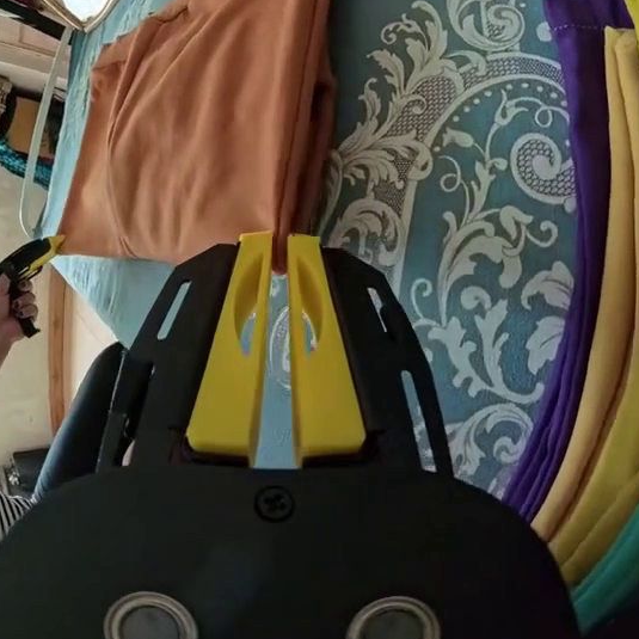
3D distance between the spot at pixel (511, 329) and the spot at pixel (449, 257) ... 5.2 cm.
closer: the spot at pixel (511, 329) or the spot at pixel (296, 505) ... The spot at pixel (296, 505).
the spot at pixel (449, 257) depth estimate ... 17.9 cm.
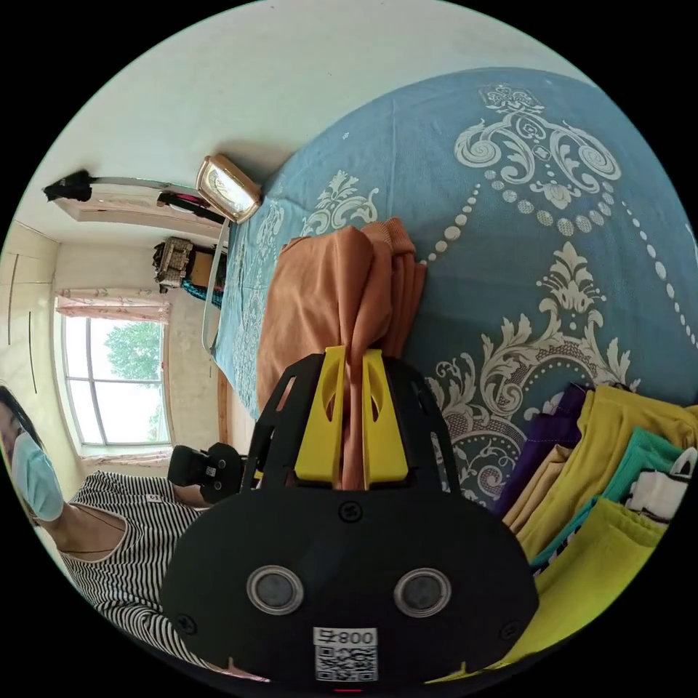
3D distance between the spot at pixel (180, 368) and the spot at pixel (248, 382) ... 309.2 cm.
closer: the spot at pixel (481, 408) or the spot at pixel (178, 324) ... The spot at pixel (481, 408).
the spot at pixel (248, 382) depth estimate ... 67.8 cm.
